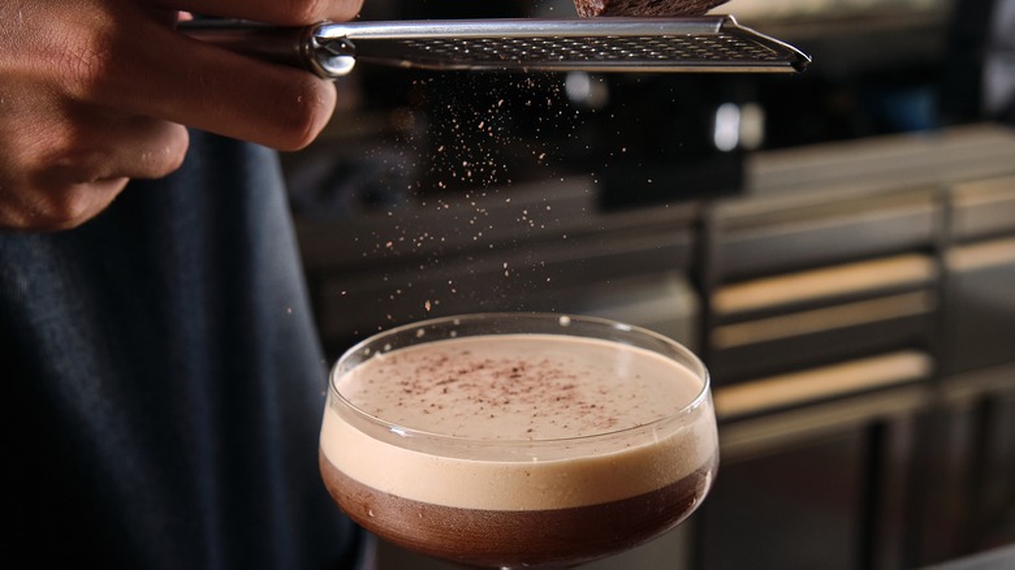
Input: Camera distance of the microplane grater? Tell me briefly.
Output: Roughly 39.3 cm.
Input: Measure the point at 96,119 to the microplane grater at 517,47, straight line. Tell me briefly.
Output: Roughly 11.7 cm.
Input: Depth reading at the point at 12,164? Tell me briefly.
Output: 45.3 cm, roughly.
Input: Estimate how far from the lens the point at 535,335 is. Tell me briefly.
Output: About 50.3 cm from the camera.
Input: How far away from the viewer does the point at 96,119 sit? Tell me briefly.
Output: Approximately 44.3 cm.
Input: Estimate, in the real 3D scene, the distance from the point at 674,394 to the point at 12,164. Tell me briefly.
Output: Looks like 18.1 cm.
